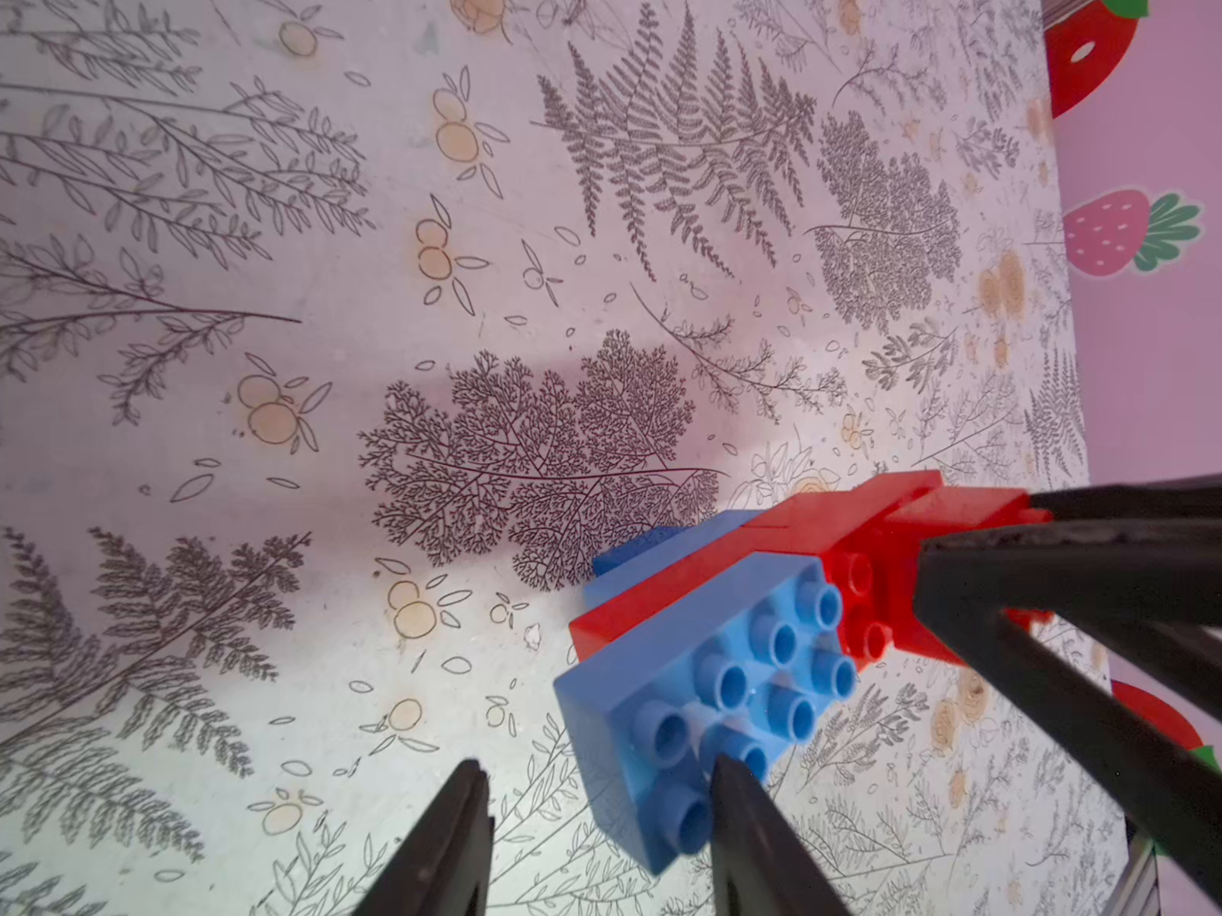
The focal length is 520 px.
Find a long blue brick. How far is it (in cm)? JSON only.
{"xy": [726, 676], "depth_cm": 9.1}
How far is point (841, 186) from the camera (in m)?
0.269
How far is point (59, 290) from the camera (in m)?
0.112
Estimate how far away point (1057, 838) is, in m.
0.393
